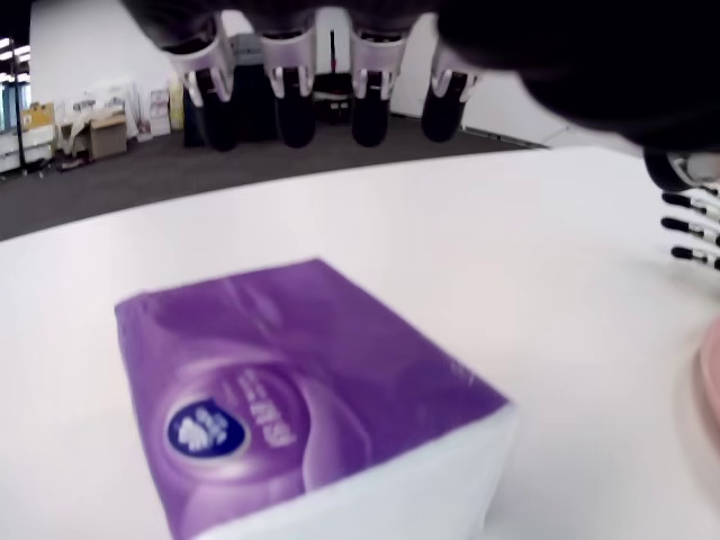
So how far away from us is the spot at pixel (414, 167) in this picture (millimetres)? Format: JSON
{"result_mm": 668}
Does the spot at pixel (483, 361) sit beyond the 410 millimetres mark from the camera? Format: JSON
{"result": false}
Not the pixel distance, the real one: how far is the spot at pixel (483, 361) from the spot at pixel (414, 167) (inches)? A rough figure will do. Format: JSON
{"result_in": 18}
